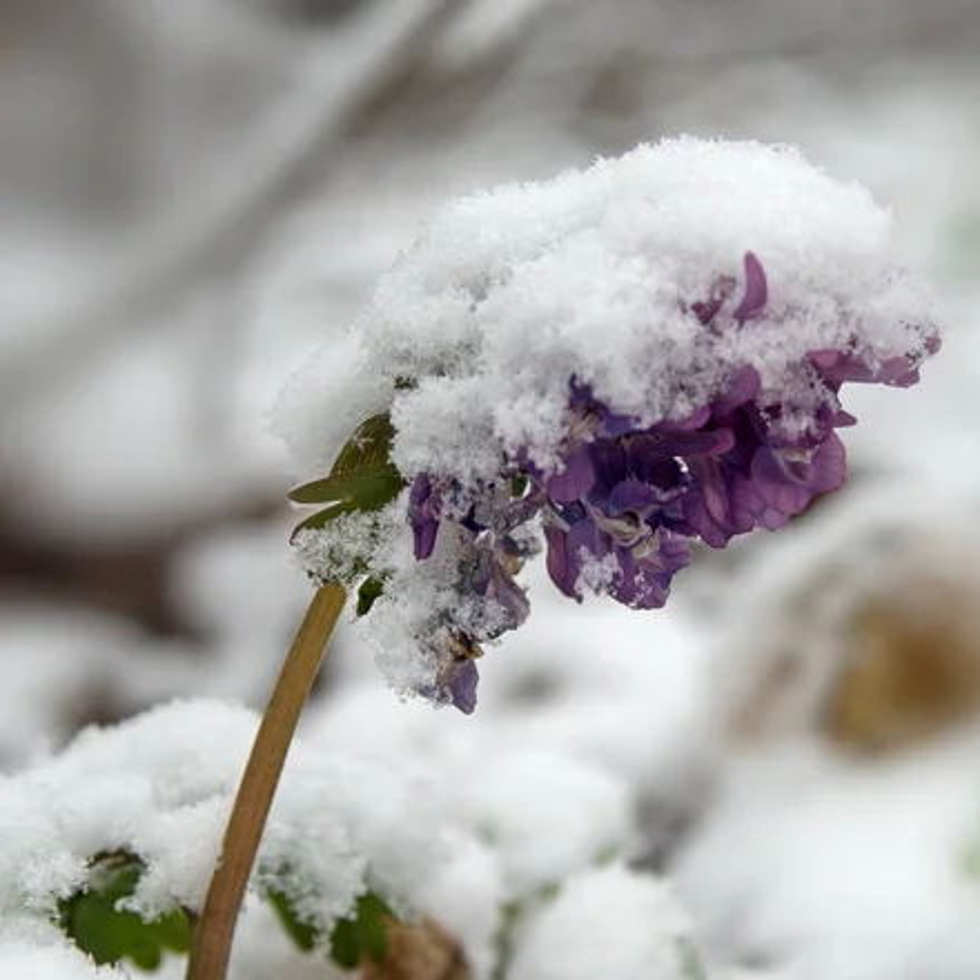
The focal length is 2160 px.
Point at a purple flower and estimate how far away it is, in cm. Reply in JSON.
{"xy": [647, 484], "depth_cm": 17.1}
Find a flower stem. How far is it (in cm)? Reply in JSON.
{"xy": [257, 805], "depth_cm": 19.2}
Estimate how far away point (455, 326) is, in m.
0.175
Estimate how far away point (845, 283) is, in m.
0.168
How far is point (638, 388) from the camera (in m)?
0.164
